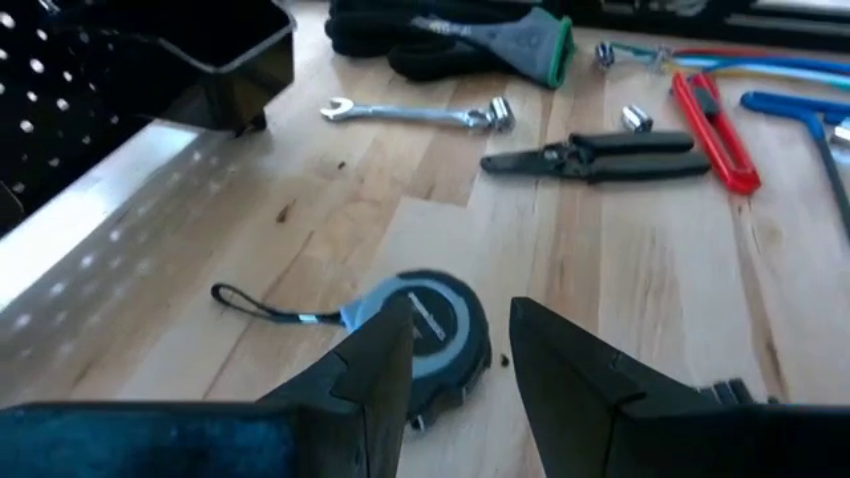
(1) Which way should the wrist camera pan, left or right, to bring the black pliers at (620, 157) to the middle of the image?
Solution: Right
(2) In the image, which direction should the black pliers at (620, 157) be nudged to increase its distance from the tape measure at (453, 351), right or left?
Solution: Right
(3) If y coordinates were measured upward from the bottom edge of the photo, which of the tape measure at (453, 351) or the silver wrench at (488, 118) would have the smaller y?
Solution: The tape measure
